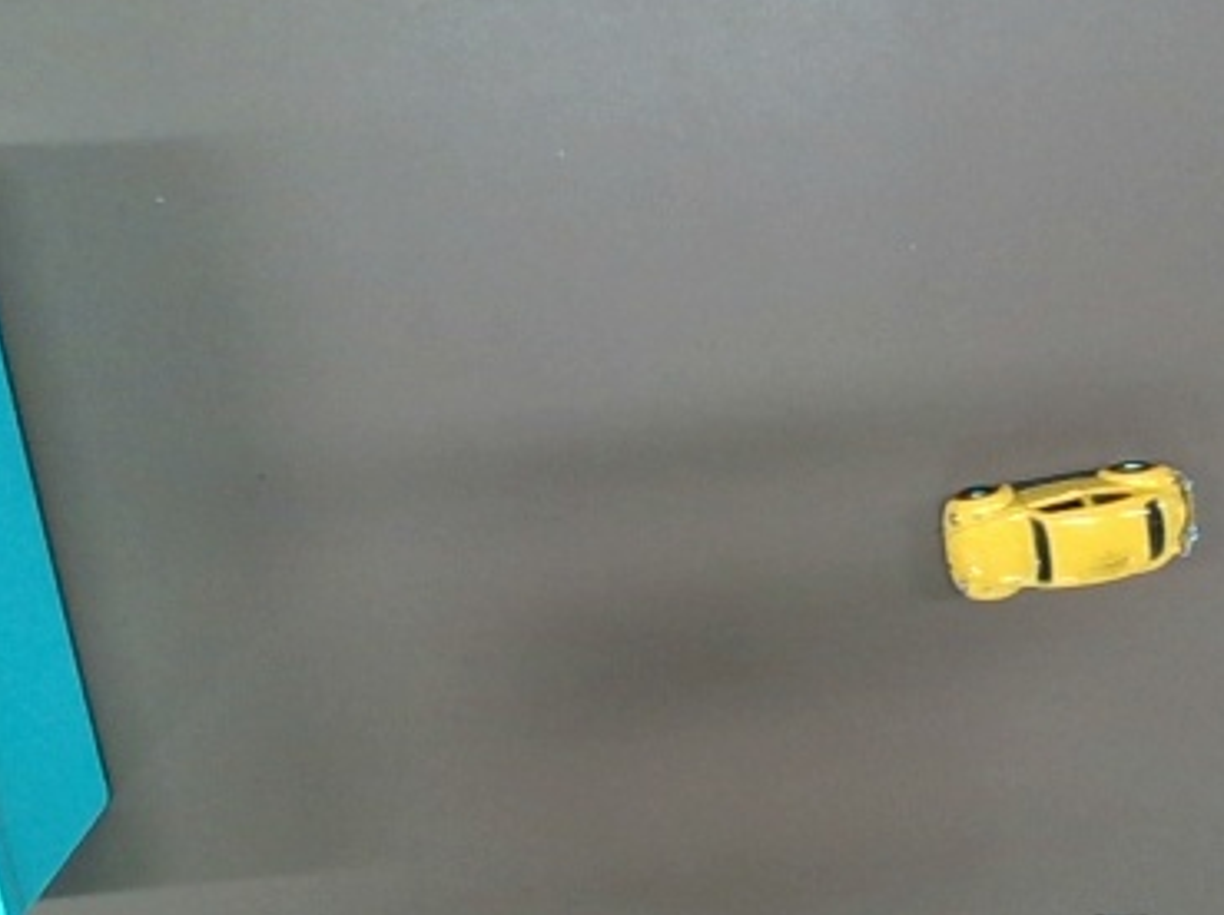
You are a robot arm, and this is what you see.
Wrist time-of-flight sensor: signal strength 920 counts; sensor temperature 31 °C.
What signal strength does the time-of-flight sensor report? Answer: 920 counts.
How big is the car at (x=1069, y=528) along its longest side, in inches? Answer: approximately 4.2 inches
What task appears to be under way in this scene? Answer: The task is not certain, but the gripper may be approaching a small toy in order to pick it up.
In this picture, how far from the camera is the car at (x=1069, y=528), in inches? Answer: approximately 21.0 inches
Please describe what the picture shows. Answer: The picture shows a small yellow toy car on the right side of a plain grey-brown surface, with part of a flat teal object at the left edge and soft shadows across the surface.
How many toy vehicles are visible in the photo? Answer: There is one toy vehicle visible.
